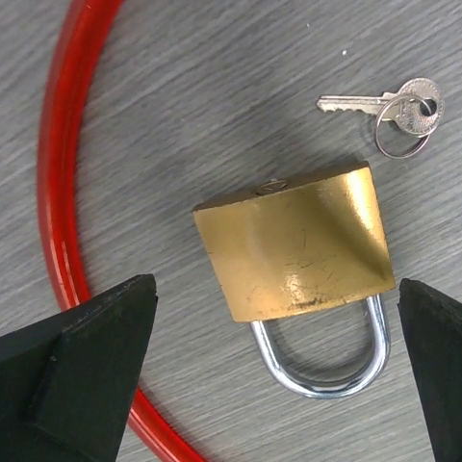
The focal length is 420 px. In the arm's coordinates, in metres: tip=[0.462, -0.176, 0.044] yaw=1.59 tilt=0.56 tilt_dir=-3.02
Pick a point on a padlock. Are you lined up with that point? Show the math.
Padlock: at (294, 236)
Going straight down, the gripper lands at: (276, 275)
Gap right in the picture: about 0.006 m
Gap up in the picture: about 0.016 m
Picture right, in the arm's axes = (cos(yaw), sin(yaw)) = (cos(1.59), sin(1.59)) = (-0.019, 1.000)
Picture up, in the arm's axes = (-sin(yaw), cos(yaw)) = (-1.000, -0.019)
Move = gap right * picture right + gap up * picture up = 0.006 * (-0.019, 1.000) + 0.016 * (-1.000, -0.019) = (-0.016, 0.006) m
Goal = tip + move = (0.462, -0.176) + (-0.016, 0.006) = (0.446, -0.170) m
Length of the move = sqrt((-0.016)^2 + 0.006^2) = 0.017 m
Lined up (within 0.02 m)? 0.017 < 0.02, so yes
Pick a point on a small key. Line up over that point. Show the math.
Small key: at (415, 115)
Going straight down, the gripper lands at: (276, 275)
Gap right in the picture: about 0.049 m
Gap up in the picture: about 0.057 m
Picture right, in the arm's axes = (cos(yaw), sin(yaw)) = (cos(1.59), sin(1.59)) = (-0.019, 1.000)
Picture up, in the arm's axes = (-sin(yaw), cos(yaw)) = (-1.000, -0.019)
Move = gap right * picture right + gap up * picture up = 0.049 * (-0.019, 1.000) + 0.057 * (-1.000, -0.019) = (-0.058, 0.048) m
Goal = tip + move = (0.462, -0.176) + (-0.058, 0.048) = (0.404, -0.128) m
Length of the move = sqrt((-0.058)^2 + 0.048^2) = 0.075 m
Already lined up (within 0.02 m)? 0.075 >= 0.02, so no
